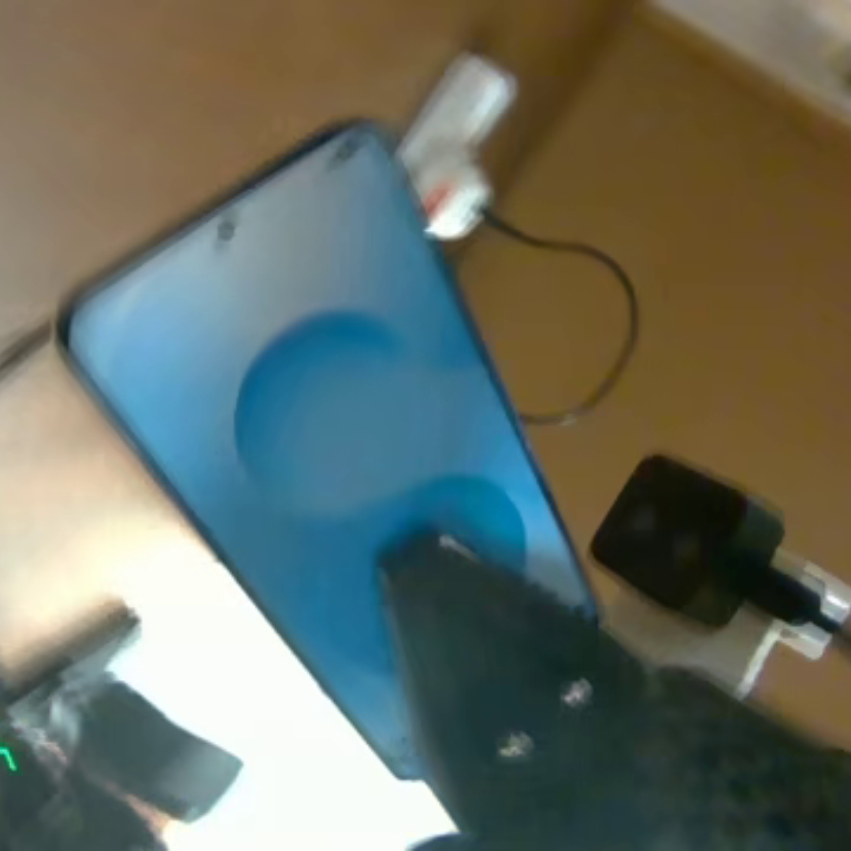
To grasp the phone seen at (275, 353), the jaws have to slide left.
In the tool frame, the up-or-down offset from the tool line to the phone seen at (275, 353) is 0.018 metres up.
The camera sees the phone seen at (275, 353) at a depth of 0.152 metres.
